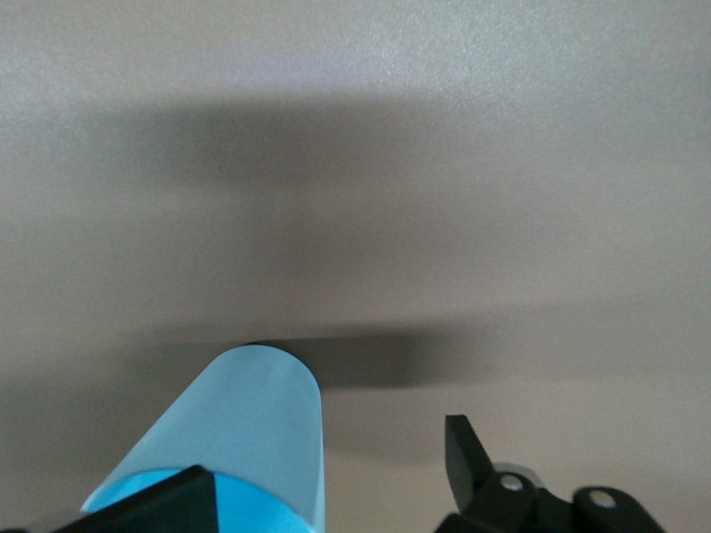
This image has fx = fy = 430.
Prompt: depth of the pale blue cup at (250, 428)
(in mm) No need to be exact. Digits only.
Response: 139

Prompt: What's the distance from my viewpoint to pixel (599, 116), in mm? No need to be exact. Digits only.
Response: 156

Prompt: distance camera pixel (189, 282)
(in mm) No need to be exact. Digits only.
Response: 185

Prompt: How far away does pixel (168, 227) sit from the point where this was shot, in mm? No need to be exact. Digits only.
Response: 176

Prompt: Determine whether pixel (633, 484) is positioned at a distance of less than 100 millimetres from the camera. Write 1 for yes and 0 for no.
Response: 0

